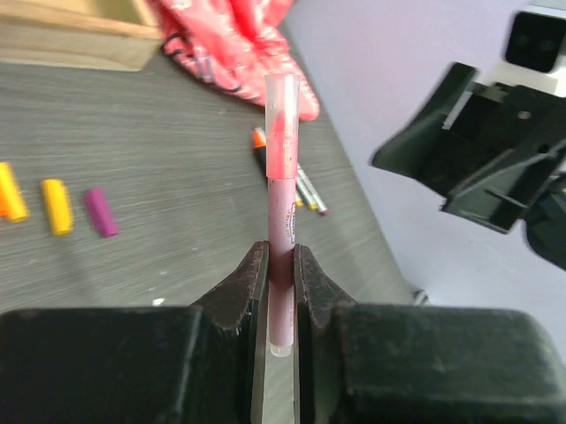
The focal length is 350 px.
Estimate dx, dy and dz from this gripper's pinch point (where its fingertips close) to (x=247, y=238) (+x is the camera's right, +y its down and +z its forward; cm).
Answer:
(-4.0, 1.2, 25.5)

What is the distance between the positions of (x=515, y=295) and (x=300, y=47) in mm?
685

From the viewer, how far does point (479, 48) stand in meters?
0.610

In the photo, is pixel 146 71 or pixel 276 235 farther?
pixel 146 71

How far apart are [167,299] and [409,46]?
646 millimetres

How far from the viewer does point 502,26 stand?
1.928 ft

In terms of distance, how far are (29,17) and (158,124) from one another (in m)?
0.140

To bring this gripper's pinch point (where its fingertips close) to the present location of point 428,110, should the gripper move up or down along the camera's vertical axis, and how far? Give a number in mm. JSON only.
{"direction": "up", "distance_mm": 100}

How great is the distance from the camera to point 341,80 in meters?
0.754

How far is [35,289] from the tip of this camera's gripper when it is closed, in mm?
189

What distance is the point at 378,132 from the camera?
28.66 inches

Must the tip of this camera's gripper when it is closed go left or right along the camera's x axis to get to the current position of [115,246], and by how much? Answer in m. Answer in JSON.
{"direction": "left", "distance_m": 0.137}

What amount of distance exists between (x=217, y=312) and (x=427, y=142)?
0.263m

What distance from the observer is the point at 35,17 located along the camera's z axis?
0.254 m

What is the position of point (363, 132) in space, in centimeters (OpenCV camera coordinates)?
(17.2, -17.6, 74.5)

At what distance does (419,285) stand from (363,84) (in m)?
0.445

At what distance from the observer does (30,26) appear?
25.7 centimetres

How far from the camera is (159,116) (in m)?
0.378

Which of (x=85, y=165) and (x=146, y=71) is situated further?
(x=146, y=71)

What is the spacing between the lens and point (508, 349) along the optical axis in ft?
0.107

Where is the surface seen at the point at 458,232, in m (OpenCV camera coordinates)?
(0.346, 0.038, 0.682)

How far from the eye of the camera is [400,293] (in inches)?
25.62

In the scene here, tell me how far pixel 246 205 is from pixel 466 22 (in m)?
0.535

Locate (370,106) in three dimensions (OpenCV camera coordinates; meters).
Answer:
(0.184, -0.226, 0.729)

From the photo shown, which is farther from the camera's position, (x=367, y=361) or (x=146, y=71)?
(x=146, y=71)

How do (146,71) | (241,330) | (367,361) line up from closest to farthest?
(367,361)
(241,330)
(146,71)

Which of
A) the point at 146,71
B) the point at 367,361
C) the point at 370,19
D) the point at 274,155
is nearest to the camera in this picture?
the point at 367,361
